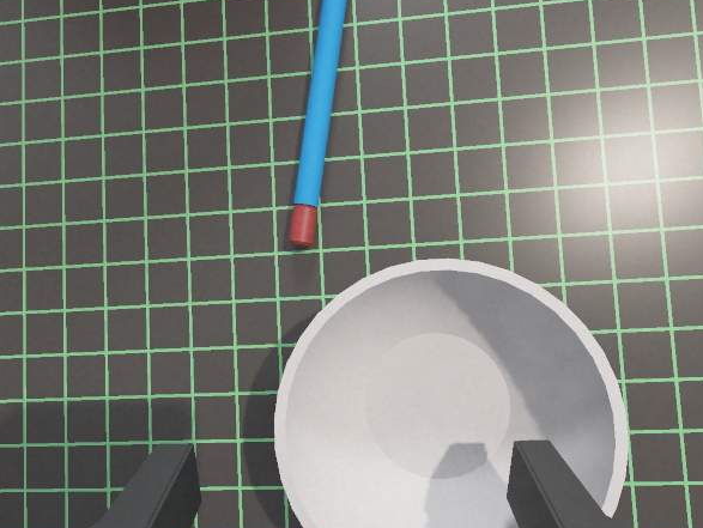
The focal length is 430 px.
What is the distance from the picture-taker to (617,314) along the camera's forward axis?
134 millimetres

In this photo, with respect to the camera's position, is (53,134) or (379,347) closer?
(379,347)

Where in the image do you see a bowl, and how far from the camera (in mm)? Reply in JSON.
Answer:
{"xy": [440, 411], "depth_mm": 134}

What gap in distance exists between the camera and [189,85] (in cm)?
15.7

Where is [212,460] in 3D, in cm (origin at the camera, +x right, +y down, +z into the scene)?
(-4.7, 6.7, 14.6)

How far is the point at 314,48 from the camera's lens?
152mm

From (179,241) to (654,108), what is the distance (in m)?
0.165

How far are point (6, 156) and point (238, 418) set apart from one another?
13.0cm

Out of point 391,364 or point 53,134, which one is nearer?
point 391,364

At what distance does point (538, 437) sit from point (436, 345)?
0.129 feet

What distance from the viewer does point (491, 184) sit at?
0.141 metres

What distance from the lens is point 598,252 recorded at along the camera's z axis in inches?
5.35

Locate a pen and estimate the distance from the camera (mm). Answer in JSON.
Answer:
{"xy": [317, 114], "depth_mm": 142}

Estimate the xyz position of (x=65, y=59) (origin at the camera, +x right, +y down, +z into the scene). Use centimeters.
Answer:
(-10.6, -7.6, 16.4)

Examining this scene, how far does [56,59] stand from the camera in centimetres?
16.4

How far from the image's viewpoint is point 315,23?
15.3 cm

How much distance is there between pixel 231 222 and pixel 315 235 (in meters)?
0.030

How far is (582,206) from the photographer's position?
137 millimetres
